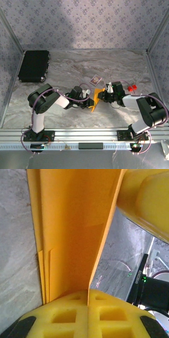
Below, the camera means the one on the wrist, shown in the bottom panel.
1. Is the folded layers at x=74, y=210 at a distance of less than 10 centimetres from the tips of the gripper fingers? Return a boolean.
True
